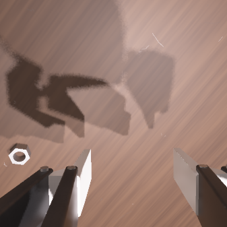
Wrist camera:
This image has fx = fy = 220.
### Which one is more in the foreground, pixel column 95, row 75 or pixel column 162, row 128? Reply in plain English.
Pixel column 95, row 75 is closer.

### Taking 500 mm as the threshold, is pixel column 221, row 104 beyond it from the camera?
No.

### Depth check: is pixel column 205, row 106 in front of pixel column 78, row 10 from the camera's point of view?
No.

### Of pixel column 21, row 44 and the nut at pixel column 17, row 158, which is a longer way from the camera? Reply in plain English.
That would be the nut at pixel column 17, row 158.

### How far from the camera would you say pixel column 143, row 98 is (mm)? No need to be exact. Reply in plain English.
Approximately 220 mm.

